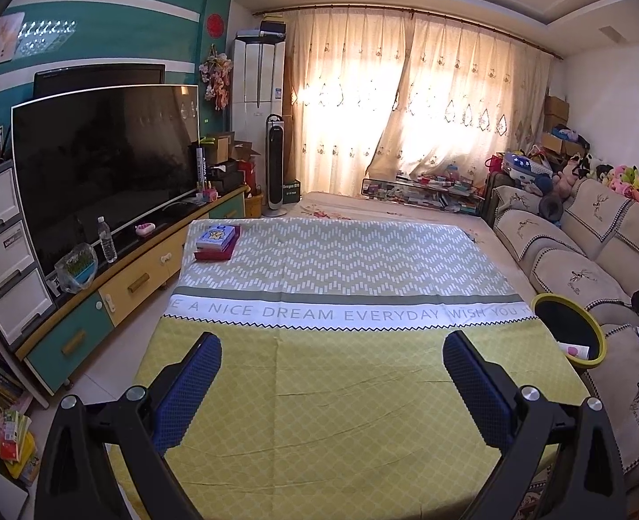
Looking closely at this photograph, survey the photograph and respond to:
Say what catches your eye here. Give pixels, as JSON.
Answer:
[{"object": "TV", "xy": [100, 163]}]

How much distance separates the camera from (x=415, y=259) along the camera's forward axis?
1.662 feet

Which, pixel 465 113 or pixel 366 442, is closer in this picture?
pixel 366 442

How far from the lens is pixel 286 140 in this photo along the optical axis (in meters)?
2.664

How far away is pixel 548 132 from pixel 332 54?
242.1cm

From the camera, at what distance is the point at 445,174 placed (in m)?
2.626

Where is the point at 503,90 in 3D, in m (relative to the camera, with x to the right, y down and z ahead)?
(1.939, -1.822, 2.002)

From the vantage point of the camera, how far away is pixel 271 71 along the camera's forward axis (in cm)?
215.3

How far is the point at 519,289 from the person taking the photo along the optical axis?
4.328ft

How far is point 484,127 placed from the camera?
90.36 inches

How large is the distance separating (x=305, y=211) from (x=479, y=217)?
5.617ft

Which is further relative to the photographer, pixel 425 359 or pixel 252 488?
pixel 425 359

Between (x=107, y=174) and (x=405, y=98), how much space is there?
272.2 cm

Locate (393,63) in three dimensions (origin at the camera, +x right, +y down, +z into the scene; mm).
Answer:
(749, -2039, 2226)

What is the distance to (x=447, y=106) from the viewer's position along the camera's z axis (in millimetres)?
2313

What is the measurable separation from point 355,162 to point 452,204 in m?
1.130

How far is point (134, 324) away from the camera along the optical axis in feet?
3.960

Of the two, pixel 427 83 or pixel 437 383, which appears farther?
pixel 427 83
